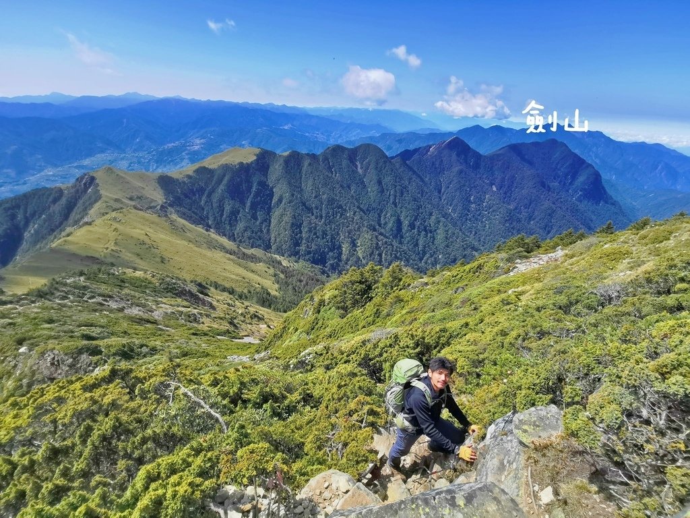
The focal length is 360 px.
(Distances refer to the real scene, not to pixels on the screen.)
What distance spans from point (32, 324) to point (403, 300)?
76195 mm

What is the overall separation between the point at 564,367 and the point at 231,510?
9.73 metres

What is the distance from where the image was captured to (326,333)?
60.8m

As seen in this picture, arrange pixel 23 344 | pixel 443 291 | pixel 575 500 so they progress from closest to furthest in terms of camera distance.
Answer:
pixel 575 500 < pixel 443 291 < pixel 23 344

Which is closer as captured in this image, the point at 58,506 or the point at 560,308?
the point at 58,506

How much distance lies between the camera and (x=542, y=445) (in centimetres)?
730

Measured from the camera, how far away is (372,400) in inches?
564

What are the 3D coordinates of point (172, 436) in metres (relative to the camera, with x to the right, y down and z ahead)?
(-6.09, 6.26, 12.71)

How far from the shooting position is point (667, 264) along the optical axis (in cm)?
2034

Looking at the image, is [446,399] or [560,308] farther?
[560,308]

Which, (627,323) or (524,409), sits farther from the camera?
(627,323)

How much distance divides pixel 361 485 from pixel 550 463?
14.6 feet

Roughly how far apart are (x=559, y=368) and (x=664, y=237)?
1367 inches

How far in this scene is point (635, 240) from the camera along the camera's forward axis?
3844 cm

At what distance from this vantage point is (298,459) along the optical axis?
12180mm

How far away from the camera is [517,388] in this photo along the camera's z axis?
36.1 feet

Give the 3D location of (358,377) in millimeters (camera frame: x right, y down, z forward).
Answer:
(660, 5939, 18047)

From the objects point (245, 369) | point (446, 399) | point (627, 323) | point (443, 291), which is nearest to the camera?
point (446, 399)

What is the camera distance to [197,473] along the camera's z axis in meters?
9.11

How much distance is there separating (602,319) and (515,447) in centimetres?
1188

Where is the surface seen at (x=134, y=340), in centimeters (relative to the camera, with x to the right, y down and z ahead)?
(-3956, 1525, 6750)

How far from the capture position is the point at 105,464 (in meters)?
12.4

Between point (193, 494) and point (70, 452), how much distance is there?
834 centimetres
